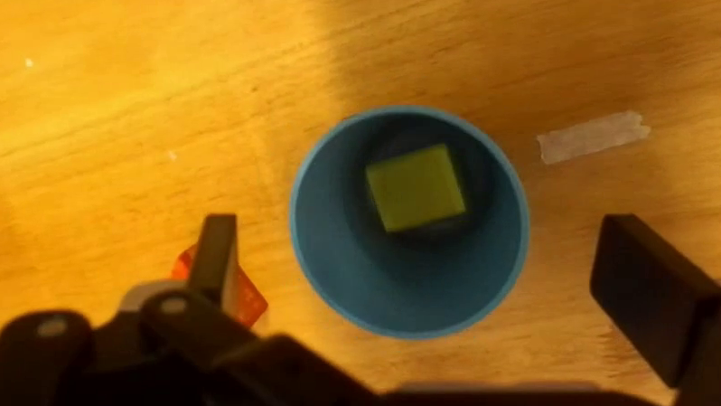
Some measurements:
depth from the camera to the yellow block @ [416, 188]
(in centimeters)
25.0 centimeters

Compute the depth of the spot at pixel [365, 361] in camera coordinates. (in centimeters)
31.8 centimeters

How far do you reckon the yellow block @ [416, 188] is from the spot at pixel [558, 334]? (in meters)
0.100 meters

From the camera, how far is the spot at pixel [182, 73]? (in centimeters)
30.7 centimeters

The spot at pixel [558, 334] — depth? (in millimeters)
296 millimeters

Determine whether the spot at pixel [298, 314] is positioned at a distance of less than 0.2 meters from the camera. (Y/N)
N

